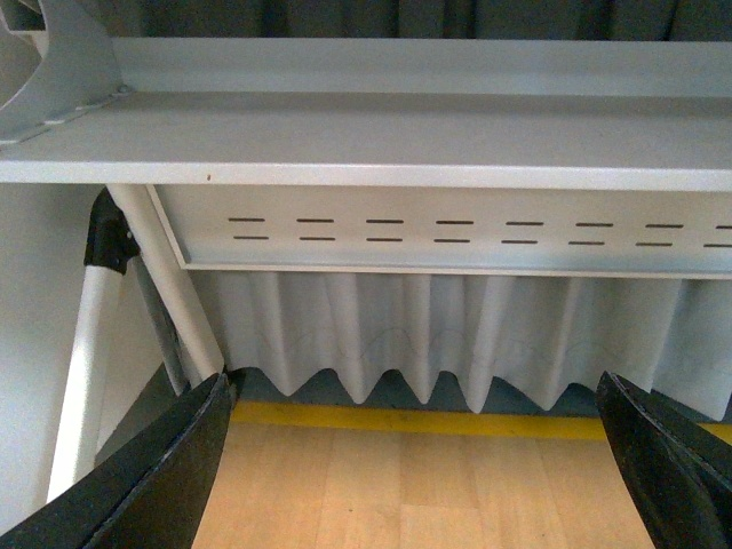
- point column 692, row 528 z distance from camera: 73 millimeters
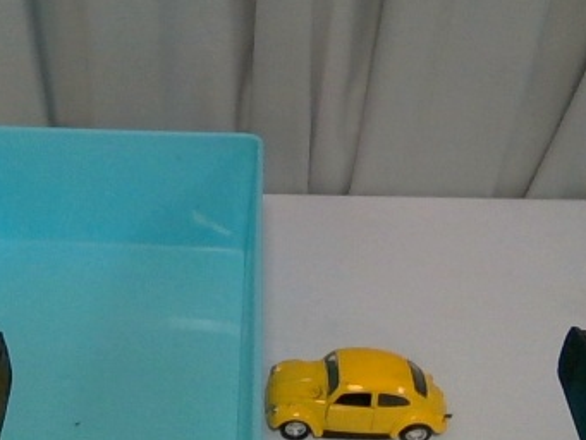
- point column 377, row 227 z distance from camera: 604 millimeters
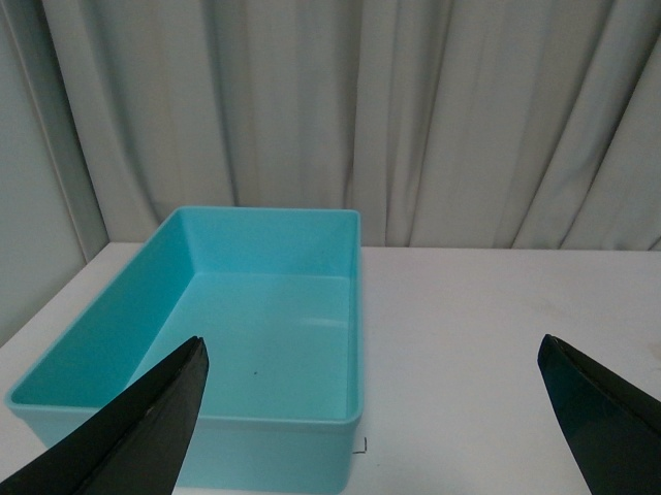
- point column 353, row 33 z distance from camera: 479 millimeters
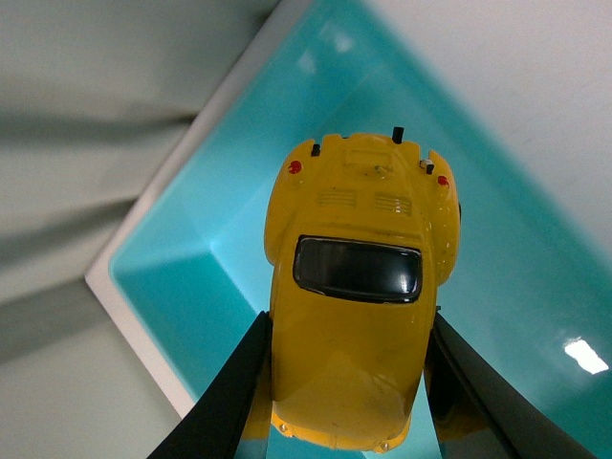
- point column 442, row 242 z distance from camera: 85 millimeters
